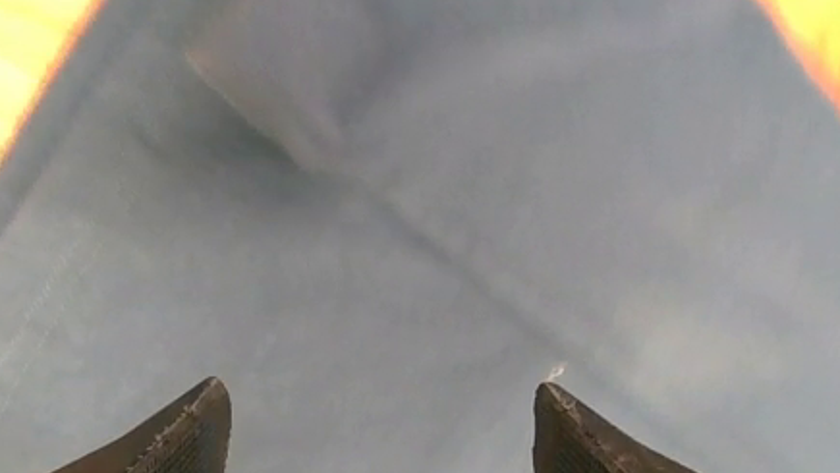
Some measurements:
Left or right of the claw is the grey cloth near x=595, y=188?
right
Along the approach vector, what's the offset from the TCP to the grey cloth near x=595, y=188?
107 mm
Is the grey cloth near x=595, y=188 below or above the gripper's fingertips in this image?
above
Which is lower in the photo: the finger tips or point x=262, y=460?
point x=262, y=460
